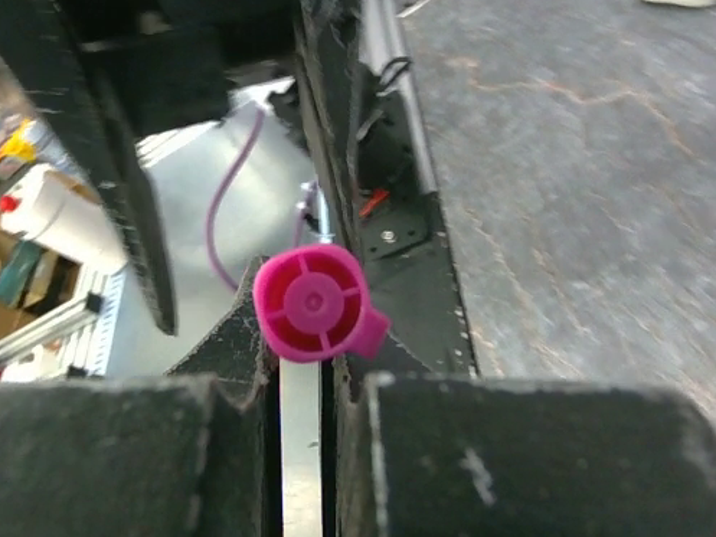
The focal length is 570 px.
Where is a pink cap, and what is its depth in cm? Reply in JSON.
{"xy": [311, 303], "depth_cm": 9.0}
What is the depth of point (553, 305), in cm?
39.2
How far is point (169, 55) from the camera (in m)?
0.173
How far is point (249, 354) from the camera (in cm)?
8.7
